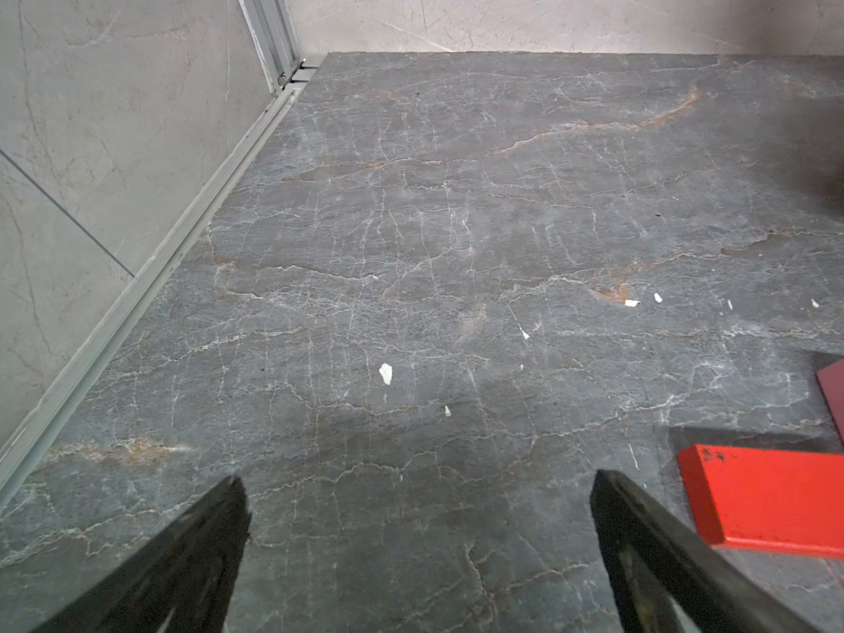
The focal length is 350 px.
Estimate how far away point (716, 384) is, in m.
0.155
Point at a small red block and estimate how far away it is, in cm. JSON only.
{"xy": [786, 502], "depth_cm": 12.1}
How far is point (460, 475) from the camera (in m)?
0.143
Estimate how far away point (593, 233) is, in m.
0.208
